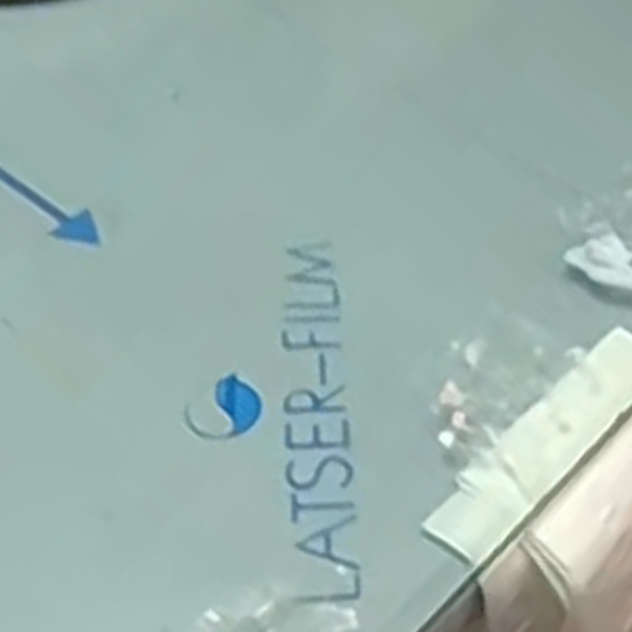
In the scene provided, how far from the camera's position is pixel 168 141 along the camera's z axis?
10.91 inches

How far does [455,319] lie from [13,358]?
0.08 meters

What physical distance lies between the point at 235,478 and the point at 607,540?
62mm

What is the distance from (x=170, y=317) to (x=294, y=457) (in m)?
0.04

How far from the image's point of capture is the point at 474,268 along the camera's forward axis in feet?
0.82

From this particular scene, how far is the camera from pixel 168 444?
0.733 ft

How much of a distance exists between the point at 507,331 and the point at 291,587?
0.06 metres

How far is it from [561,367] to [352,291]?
4.1 centimetres

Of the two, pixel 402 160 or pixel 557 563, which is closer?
pixel 557 563

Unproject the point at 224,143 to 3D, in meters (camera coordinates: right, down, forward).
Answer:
(-0.018, -0.034, 0.278)

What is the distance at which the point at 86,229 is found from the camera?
258 mm

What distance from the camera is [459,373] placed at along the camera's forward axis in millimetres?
230

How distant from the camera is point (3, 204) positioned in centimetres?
26.3

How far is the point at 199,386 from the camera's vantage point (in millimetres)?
232

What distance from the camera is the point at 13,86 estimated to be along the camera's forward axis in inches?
11.25

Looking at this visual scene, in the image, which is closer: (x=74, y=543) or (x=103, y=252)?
(x=74, y=543)

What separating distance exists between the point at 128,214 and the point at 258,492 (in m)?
0.07

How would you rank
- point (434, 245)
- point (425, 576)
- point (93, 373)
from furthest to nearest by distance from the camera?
point (434, 245) > point (93, 373) > point (425, 576)

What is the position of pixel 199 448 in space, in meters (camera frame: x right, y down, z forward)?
(-0.019, 0.022, 0.223)

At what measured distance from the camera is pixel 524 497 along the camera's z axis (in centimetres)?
21.4

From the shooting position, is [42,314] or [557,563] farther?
[42,314]

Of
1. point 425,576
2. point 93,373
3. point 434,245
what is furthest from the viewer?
point 434,245

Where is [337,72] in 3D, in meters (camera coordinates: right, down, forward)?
(0.005, -0.051, 0.295)
